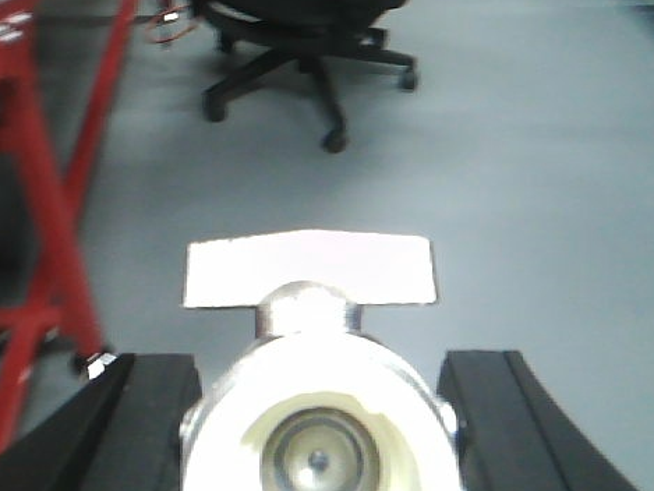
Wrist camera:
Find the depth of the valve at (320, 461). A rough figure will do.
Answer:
11cm.
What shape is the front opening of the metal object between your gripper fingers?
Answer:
Round, like a circle.
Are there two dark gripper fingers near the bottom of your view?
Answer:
Yes, there are.
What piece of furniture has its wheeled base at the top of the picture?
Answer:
Chair
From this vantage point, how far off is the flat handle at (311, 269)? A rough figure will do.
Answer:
Its depth is about 13cm.
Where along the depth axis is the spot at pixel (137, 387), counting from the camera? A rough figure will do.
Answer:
11cm.
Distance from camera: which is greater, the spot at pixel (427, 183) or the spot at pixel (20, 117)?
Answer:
That's the spot at pixel (427, 183).
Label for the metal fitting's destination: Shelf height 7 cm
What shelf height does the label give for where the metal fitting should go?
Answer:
The label gives a shelf height of 7 cm.
